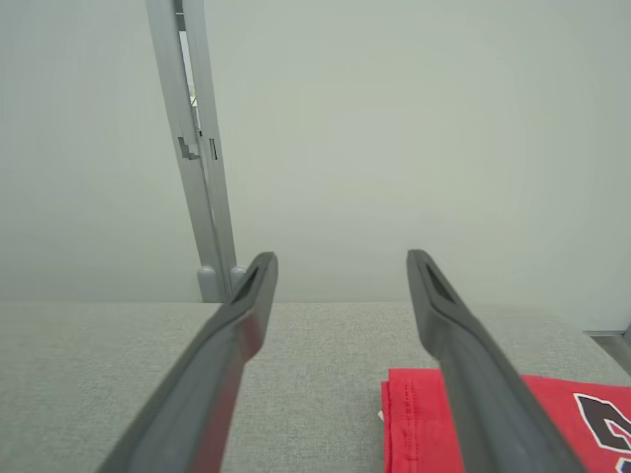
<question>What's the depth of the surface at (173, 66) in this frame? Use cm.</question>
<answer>Somewhere near 50.8 cm.</answer>
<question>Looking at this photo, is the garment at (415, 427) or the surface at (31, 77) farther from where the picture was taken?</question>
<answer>Looks like the surface at (31, 77).</answer>
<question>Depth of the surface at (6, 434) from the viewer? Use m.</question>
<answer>About 0.247 m from the camera.</answer>
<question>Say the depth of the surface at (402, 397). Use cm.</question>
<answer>23.7 cm, roughly.</answer>
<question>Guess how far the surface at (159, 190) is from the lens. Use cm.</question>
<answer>60.9 cm, roughly.</answer>
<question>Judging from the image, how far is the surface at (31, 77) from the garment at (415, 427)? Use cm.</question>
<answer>That's roughly 72.1 cm.</answer>
